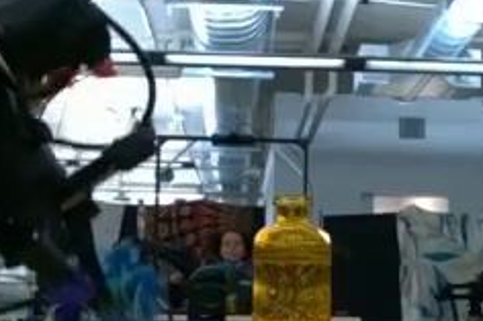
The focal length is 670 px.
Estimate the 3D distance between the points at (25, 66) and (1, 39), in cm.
2.3
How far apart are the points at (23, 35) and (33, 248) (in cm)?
13.5
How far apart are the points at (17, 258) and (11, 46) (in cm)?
13.5
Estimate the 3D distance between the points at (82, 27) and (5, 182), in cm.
11.3
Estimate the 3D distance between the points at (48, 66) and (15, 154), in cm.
6.3
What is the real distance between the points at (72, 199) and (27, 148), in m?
0.046
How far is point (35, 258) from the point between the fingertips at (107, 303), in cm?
6.8
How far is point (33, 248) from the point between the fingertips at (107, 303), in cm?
7.4
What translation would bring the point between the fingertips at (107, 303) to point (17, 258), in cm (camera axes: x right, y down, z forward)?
-4.8, -3.4, -5.0
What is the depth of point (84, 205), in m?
0.455
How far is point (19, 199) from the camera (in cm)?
43.1
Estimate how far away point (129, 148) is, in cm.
44.0
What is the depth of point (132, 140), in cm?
44.1
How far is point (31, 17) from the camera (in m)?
0.421
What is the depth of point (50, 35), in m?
0.427
